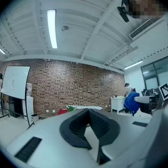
depth reading for the spot at column 90, row 59: 2.98 metres
depth reading for the spot at column 65, row 67: 2.31 metres
depth reading for the spot at column 63, row 90: 2.09 metres
